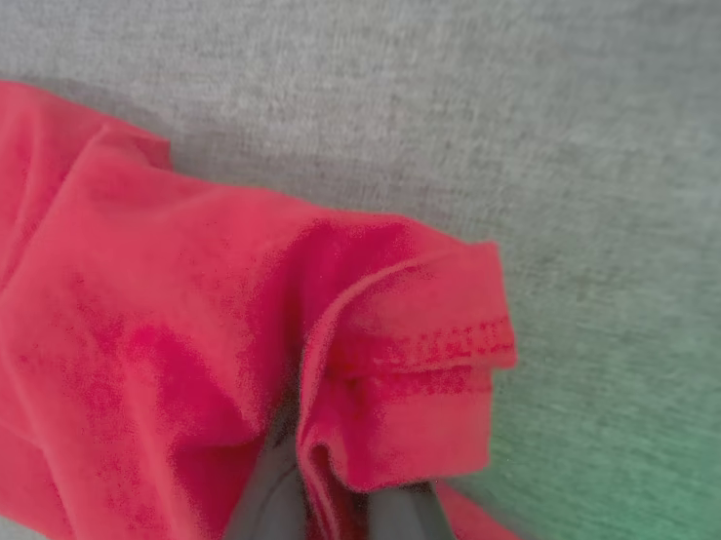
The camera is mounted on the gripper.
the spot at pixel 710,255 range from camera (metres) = 0.084
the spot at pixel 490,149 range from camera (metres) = 0.094
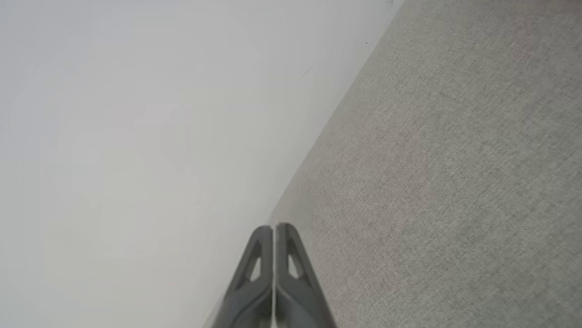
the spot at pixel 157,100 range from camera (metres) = 0.562
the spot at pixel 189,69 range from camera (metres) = 0.555
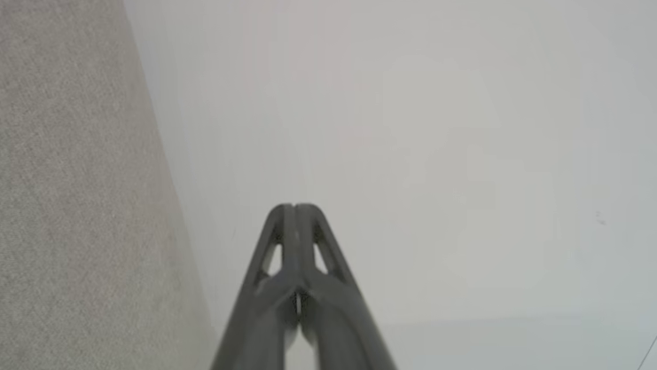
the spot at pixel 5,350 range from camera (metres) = 0.180
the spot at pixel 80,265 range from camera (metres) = 0.230
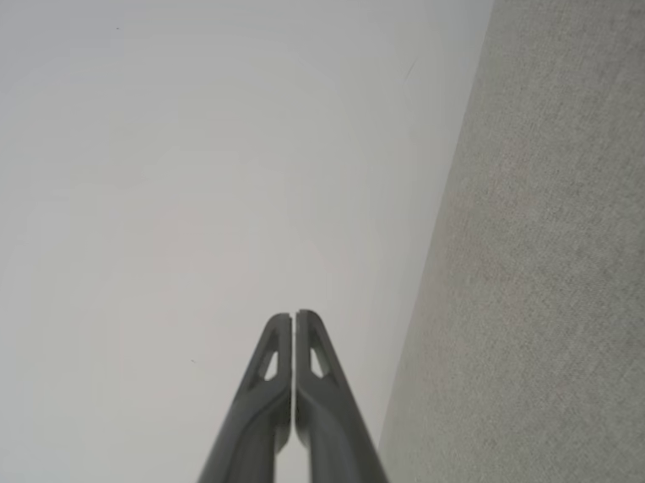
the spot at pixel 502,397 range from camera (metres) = 0.259
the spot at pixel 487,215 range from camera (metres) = 0.295
